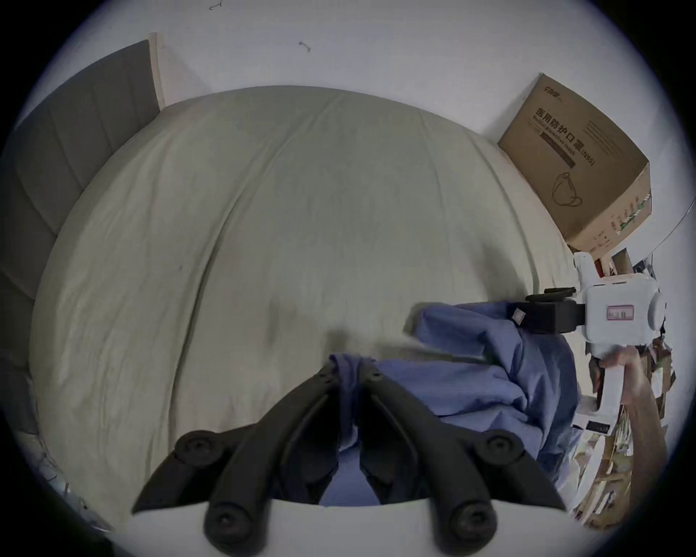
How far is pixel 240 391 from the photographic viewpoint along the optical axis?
137 millimetres

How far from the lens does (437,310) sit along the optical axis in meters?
0.185

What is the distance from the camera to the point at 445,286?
0.722 ft

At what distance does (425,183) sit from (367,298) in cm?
23.5

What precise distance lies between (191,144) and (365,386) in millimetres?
473

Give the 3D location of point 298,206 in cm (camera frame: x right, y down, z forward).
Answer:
(-5.8, -8.6, 23.0)

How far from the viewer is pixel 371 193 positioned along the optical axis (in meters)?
0.264

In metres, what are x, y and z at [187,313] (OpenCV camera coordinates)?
(-0.149, 0.032, 0.152)

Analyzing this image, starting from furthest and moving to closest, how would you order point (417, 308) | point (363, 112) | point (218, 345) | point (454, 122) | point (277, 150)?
point (454, 122) > point (363, 112) > point (277, 150) > point (417, 308) > point (218, 345)

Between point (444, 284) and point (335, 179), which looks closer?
point (444, 284)

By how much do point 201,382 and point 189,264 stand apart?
117 millimetres

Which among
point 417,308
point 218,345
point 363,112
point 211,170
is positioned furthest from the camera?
point 363,112

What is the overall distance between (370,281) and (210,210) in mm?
207

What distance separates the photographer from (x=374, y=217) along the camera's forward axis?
24.4 centimetres

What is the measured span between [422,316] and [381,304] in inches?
1.63

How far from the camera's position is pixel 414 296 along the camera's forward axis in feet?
0.676

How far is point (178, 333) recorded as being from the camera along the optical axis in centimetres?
14.2

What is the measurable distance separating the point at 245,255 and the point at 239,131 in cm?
30.3

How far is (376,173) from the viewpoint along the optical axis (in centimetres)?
28.9

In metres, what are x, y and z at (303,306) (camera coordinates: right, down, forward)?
(-0.040, 0.024, 0.180)

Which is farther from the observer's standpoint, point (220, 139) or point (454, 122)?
point (454, 122)

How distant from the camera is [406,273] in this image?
0.216 metres
